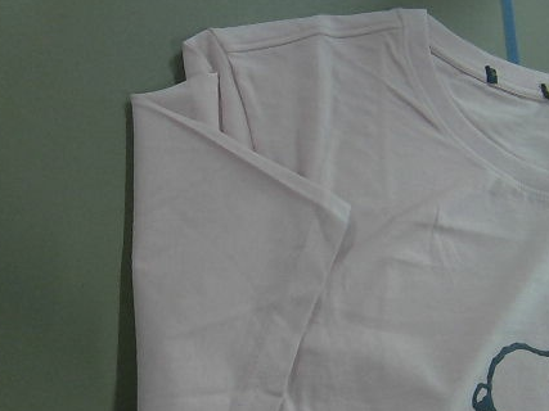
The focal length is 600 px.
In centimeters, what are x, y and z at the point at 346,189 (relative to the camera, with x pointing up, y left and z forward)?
(0.8, -3.8, 32.2)

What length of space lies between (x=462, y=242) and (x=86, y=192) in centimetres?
20.6

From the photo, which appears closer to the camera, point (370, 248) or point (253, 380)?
point (253, 380)

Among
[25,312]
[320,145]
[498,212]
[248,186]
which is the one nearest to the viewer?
[25,312]

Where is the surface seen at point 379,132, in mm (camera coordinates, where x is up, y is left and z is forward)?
(40, -59, 345)

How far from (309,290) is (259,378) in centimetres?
5.0

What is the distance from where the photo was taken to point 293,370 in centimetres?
27.5

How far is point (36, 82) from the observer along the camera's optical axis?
0.896 ft

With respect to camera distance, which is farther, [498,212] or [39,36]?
[498,212]

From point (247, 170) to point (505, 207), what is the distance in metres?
0.164

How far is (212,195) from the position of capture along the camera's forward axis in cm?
28.7

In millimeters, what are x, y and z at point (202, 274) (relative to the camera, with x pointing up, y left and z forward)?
(-32, 33, 272)

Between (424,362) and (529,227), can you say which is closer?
(424,362)

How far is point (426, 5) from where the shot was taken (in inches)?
15.59

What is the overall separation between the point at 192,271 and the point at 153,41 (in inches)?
4.78

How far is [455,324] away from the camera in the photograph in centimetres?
32.1

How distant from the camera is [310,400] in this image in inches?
10.75

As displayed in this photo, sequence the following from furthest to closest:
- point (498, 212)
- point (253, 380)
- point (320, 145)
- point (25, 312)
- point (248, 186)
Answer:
point (498, 212), point (320, 145), point (248, 186), point (253, 380), point (25, 312)

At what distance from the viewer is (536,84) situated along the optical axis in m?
0.413

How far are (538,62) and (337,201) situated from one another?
201 millimetres

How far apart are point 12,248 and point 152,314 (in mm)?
65

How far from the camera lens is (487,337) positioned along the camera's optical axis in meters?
0.327

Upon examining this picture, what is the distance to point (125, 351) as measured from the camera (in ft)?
0.816
